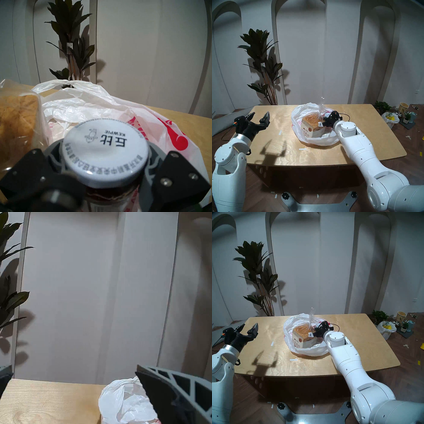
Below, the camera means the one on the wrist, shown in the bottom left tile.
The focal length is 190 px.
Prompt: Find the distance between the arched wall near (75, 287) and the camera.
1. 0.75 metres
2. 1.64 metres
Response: 2

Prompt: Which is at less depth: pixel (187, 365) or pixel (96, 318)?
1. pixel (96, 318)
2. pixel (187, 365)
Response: 1

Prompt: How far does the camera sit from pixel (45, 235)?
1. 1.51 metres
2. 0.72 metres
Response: 1

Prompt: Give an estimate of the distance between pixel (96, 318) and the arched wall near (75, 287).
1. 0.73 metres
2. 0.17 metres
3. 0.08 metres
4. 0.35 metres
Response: 4

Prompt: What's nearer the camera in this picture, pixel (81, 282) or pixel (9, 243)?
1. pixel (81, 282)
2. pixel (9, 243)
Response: 2

